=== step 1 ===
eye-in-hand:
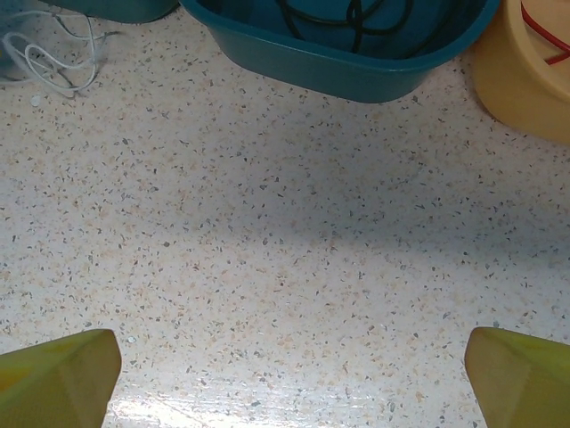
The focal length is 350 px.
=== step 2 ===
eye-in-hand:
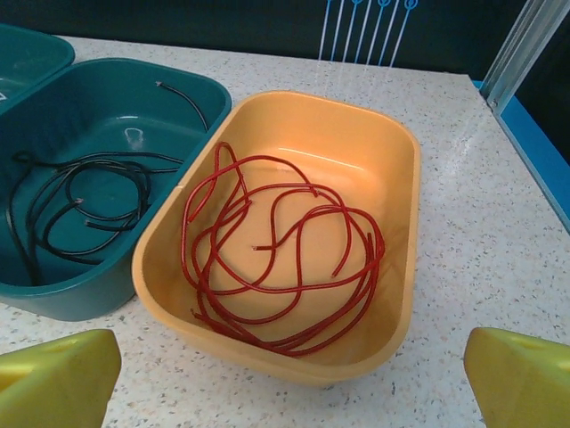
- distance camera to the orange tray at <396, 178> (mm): 311
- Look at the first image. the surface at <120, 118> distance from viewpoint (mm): 231
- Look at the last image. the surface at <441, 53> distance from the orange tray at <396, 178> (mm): 322
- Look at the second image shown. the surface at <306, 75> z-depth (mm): 484
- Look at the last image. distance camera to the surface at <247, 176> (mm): 335
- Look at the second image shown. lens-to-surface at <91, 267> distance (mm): 262
